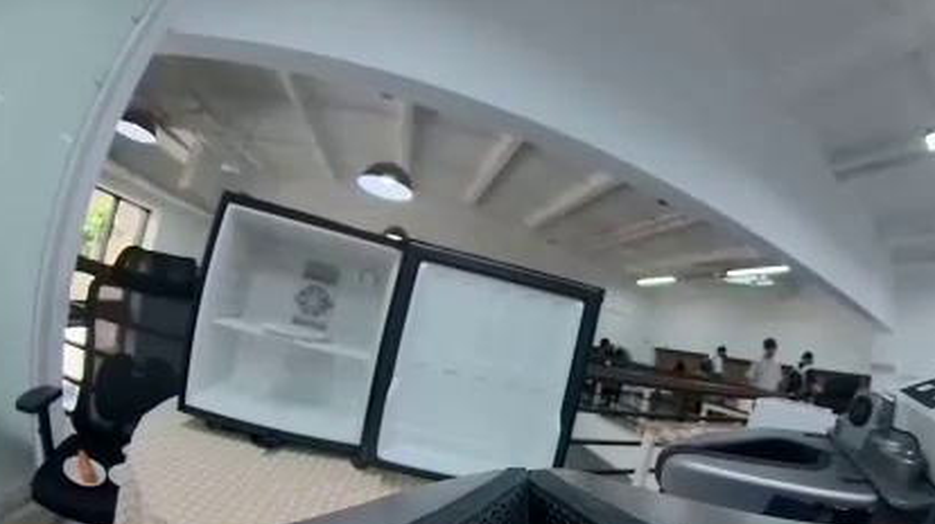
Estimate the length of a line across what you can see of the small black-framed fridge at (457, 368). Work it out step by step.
Actual span ≈ 39.4 cm
Opposite edges: (383, 351), (578, 396)
Apparent span = sqrt((578 - 383)^2 + (396 - 351)^2) = 200 px
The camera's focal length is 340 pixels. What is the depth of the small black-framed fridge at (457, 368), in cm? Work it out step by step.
Depth = focal length * actual span / apparent span = 340 * 39.4 / 200 = 67.0 cm
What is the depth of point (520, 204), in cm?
525.5
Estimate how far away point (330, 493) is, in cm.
50.8
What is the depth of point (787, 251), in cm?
241.1
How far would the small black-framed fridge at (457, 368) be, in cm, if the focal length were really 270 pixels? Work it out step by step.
Depth = focal length * actual span / apparent span = 270 * 39.4 / 200 = 53.2 cm
